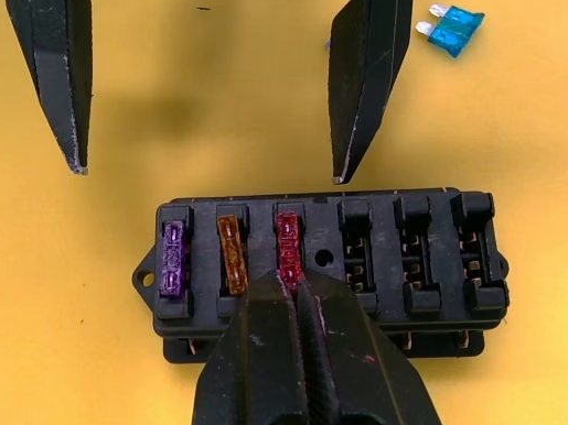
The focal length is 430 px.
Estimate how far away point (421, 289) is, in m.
0.110
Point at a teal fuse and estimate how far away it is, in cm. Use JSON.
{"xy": [453, 30], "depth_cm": 15.0}
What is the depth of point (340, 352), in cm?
6.7
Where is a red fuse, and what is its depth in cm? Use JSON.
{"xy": [288, 244], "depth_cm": 11.1}
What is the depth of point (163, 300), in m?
0.112
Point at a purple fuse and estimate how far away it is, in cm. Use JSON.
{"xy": [174, 259], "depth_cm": 11.3}
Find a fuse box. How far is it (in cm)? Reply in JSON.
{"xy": [323, 229], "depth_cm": 11.5}
